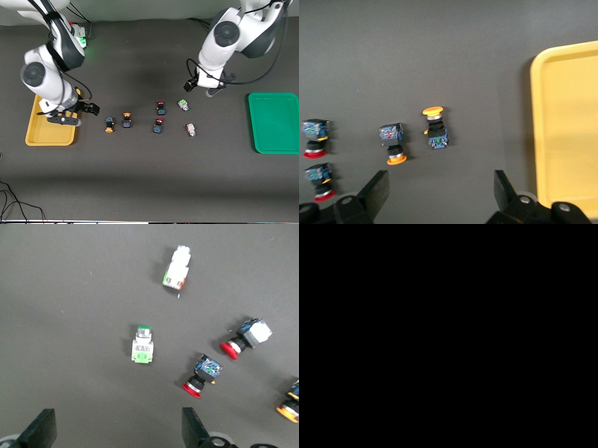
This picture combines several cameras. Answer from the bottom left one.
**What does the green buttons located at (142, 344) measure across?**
36 mm.

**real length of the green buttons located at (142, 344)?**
66 mm.

